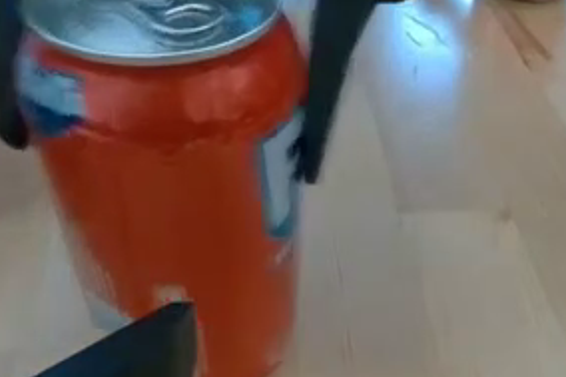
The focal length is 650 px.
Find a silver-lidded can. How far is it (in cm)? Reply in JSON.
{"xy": [150, 2], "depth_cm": 13.9}
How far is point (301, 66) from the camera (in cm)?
15.1
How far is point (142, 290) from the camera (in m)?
0.16
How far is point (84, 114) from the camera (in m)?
0.13
